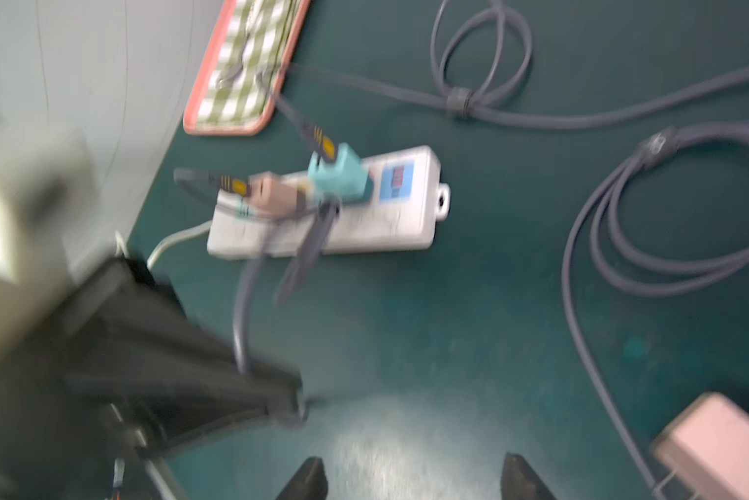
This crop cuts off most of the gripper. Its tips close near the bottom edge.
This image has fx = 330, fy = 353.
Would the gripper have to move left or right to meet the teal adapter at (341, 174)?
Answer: Left!
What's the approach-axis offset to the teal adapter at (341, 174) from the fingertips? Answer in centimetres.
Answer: About 22.9 cm.
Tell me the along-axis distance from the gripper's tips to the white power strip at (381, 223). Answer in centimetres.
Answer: 23.7 cm or so.
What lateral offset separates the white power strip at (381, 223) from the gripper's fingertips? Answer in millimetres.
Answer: About 27 mm to the left.
